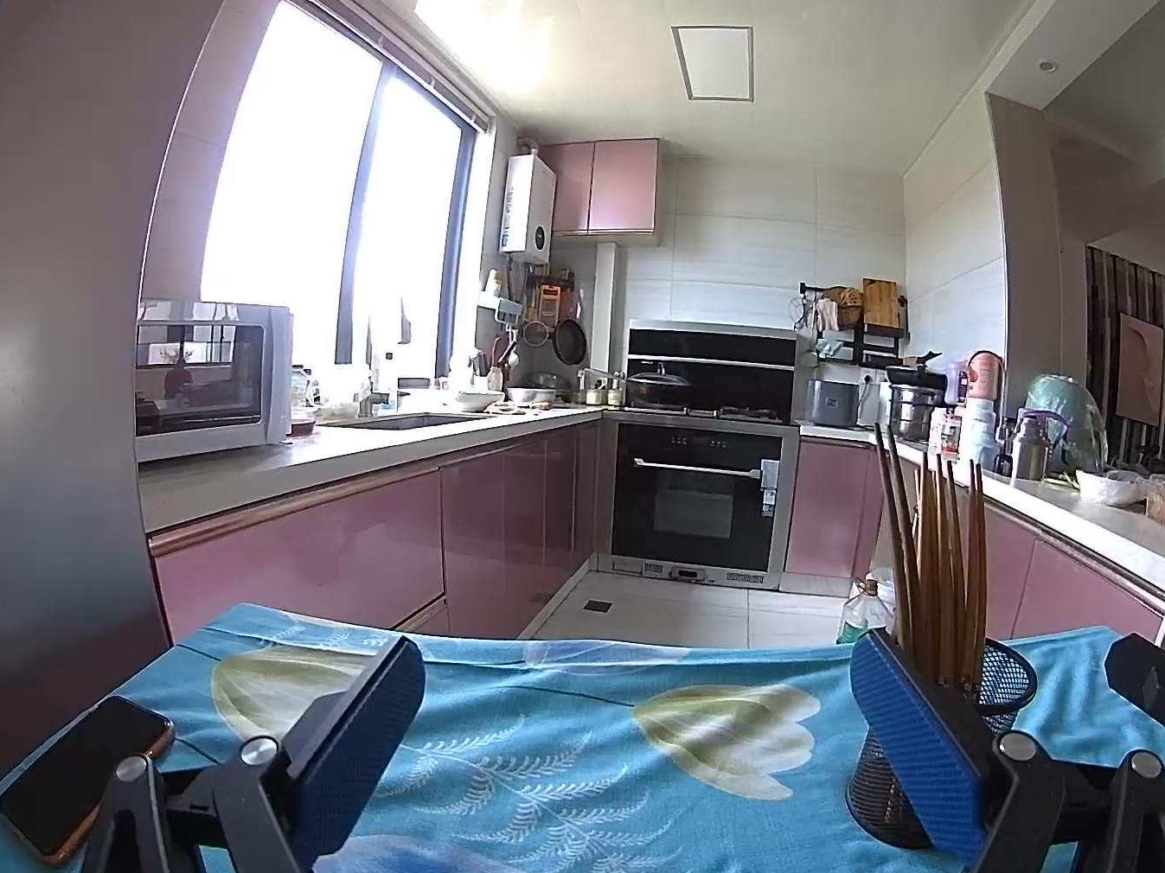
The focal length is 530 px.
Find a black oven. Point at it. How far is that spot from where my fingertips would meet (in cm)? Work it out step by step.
Where the fingertips would meet: at (635, 625), depth ≈ 13.1 cm
Black oven: at (701, 499), depth ≈ 248.9 cm
Forward = object depth - fingertip depth = 248.9 - 13.1 = 235.8 cm
Right of the fingertips ≈ 30.6 cm
Down from the fingertips ≈ 2.2 cm
Total distance = √(forward² + right² + down²) = √(235.8² + 30.6² + 2.2²) = 237.8 cm
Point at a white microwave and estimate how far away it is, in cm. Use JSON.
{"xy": [213, 378], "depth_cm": 65.2}
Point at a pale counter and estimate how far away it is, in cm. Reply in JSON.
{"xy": [355, 451], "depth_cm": 83.9}
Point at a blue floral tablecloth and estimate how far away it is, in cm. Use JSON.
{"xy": [598, 758], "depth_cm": 29.1}
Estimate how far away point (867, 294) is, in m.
2.63
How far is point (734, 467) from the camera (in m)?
2.42
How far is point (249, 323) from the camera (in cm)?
69.0
